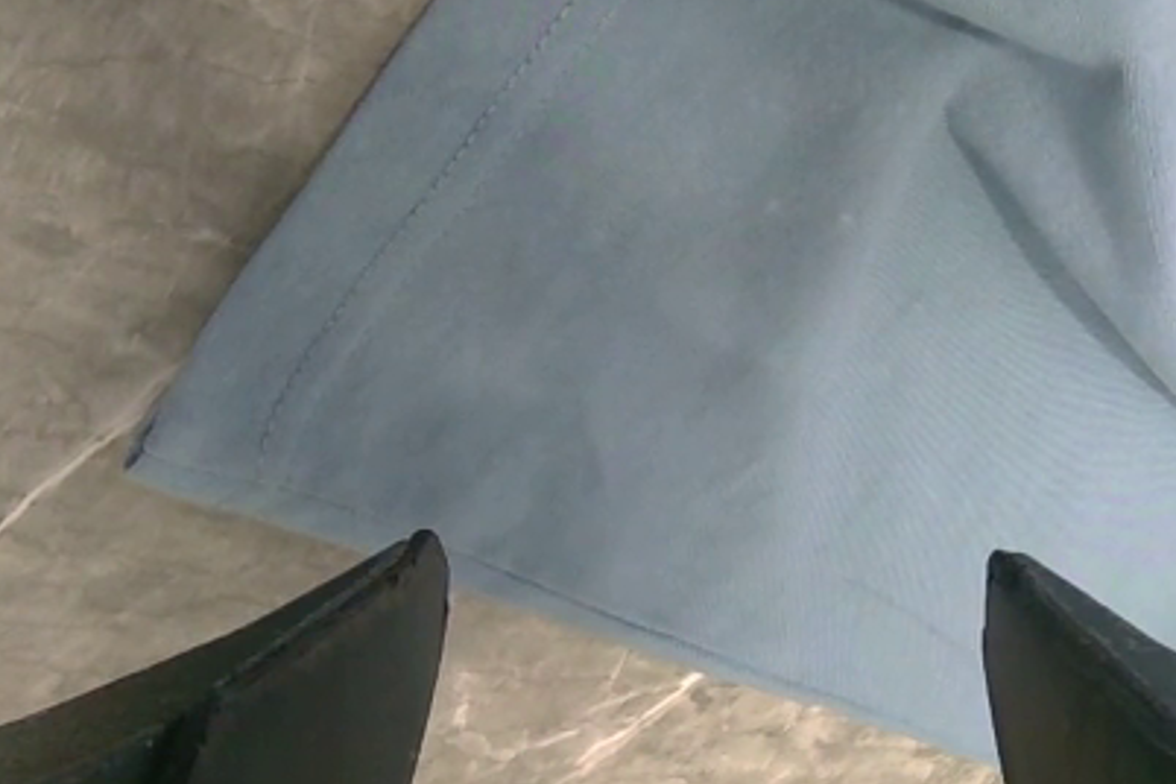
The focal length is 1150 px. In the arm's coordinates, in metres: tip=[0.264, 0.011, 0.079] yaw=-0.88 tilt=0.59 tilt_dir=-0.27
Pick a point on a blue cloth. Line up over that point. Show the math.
Blue cloth: at (1107, 150)
Where the gripper would land: (530, 341)
Offset right in the picture ≈ 0.100 m
Offset up in the picture ≈ 0.029 m
Picture right, in the arm's axes = (cos(yaw), sin(yaw)) = (cos(-0.88), sin(-0.88)) = (0.637, -0.771)
Picture up, in the arm's axes = (-sin(yaw), cos(yaw)) = (0.771, 0.637)
Move = offset right × picture right + offset up × picture up = 0.100 × (0.637, -0.771) + 0.029 × (0.771, 0.637) = (0.086, -0.059) m
Goal = tip + move = (0.264, 0.011) + (0.086, -0.059) = (0.350, -0.048) m
Length of the move = √(0.086² + (-0.059)²) = 0.104 m
Lined up before the move (within 0.02 m)? 0.104 ≥ 0.02, so no
